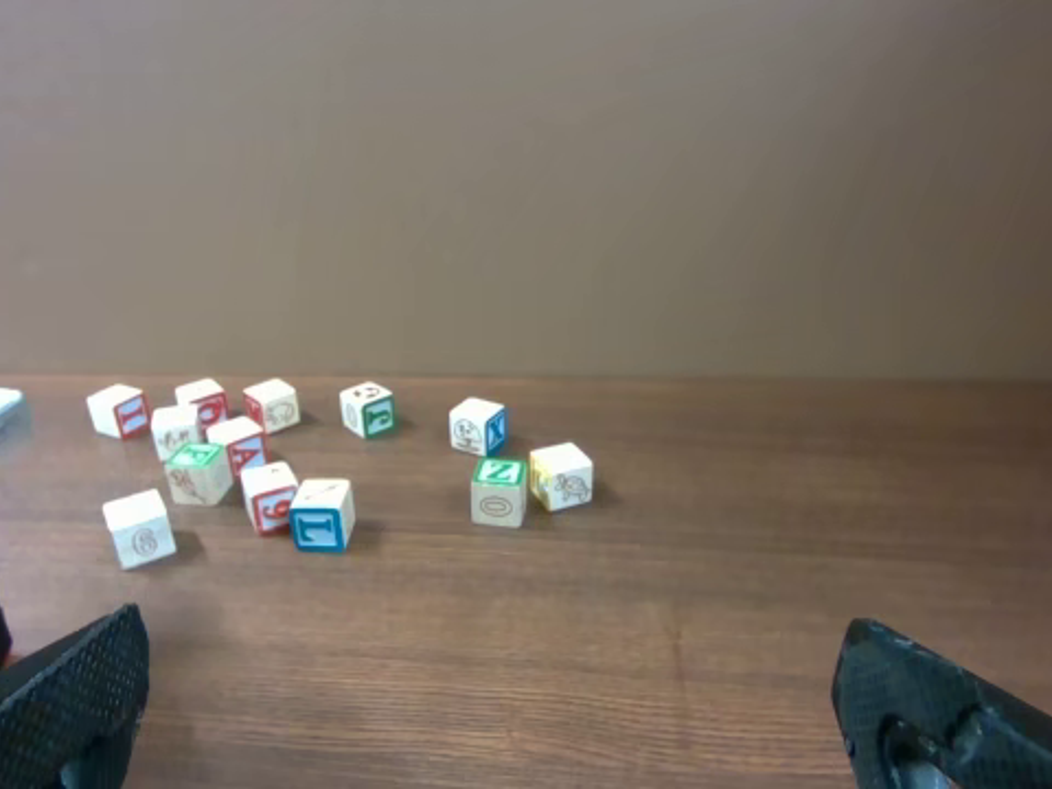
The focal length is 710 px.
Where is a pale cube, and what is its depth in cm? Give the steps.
Pixel: (136, 516)
Opposite edges: (129, 498), (150, 560)
Span in pixels = sqrt((150 - 129)^2 + (560 - 498)^2) = 65 px
Actual span ≈ 3.8 cm
Distance from the camera = focal length * actual span / span in pixels = 710 * 3.8 / 65 = 41.5 cm
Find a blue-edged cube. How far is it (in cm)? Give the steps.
Pixel: (321, 507)
Opposite edges: (322, 481), (322, 551)
Span in pixels = 551 - 481 = 70 px
Actual span ≈ 4.1 cm
Distance from the camera = focal length * actual span / span in pixels = 710 * 4.1 / 70 = 41.6 cm
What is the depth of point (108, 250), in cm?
61.8
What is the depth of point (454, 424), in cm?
51.8
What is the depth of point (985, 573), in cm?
39.0
